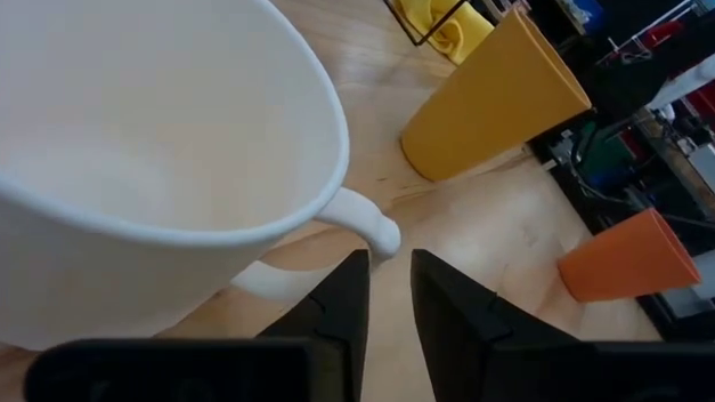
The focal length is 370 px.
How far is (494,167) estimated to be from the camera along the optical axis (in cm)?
44.1

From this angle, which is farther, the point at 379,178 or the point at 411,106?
the point at 411,106

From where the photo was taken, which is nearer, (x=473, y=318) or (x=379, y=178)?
(x=473, y=318)

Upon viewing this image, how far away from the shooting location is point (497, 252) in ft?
1.10

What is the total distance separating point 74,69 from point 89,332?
0.264ft

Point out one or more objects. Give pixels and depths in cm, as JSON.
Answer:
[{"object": "orange-red cup", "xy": [631, 257], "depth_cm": 35.4}]

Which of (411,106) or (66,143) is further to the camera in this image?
(411,106)

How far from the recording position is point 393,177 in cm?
28.5

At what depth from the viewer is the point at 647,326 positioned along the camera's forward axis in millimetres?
531

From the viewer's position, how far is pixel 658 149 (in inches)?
74.72

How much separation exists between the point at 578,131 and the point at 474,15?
0.26 meters

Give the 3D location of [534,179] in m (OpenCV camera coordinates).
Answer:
(0.252, -0.030, 0.522)

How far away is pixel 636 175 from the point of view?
7.941 ft

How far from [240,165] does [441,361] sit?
0.302 ft

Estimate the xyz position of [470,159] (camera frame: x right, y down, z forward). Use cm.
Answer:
(8.6, -3.2, 28.2)

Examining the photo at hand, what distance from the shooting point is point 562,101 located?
8.82 inches

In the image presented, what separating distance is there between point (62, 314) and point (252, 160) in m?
0.07

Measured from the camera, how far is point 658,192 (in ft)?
7.25
